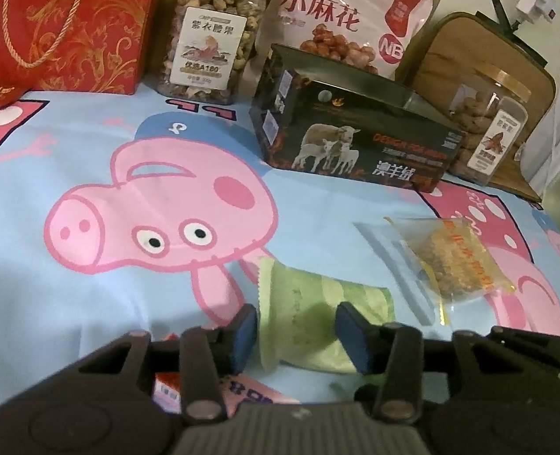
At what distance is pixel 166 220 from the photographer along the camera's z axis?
0.647ft

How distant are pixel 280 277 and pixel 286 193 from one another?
10.7 centimetres

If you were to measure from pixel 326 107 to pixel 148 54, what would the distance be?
0.23m

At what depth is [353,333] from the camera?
0.11 meters

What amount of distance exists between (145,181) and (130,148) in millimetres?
45

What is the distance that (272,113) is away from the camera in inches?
10.76

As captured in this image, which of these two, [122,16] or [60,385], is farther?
[122,16]

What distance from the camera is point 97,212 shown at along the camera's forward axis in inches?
7.07

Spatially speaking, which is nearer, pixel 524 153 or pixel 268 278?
pixel 268 278

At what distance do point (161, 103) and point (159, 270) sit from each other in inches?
8.28

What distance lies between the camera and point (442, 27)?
0.40 meters

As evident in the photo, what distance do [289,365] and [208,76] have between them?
11.56 inches

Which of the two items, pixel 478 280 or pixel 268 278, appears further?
pixel 478 280

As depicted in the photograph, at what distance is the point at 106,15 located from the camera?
0.775 ft

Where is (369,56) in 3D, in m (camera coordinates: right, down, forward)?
(0.108, -0.214, 0.358)

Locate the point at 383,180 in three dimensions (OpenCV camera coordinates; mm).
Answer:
(104, -47, 315)

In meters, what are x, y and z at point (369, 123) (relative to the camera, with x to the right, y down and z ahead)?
(0.075, -0.089, 0.262)

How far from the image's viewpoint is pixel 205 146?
26.9 cm

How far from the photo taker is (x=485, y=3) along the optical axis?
365 mm

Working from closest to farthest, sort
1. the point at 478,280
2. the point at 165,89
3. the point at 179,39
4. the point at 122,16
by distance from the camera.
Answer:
1. the point at 478,280
2. the point at 122,16
3. the point at 179,39
4. the point at 165,89

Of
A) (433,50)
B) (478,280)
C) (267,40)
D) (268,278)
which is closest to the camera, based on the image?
(268,278)

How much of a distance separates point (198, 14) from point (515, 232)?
1.521ft

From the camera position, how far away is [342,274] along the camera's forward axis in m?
0.21
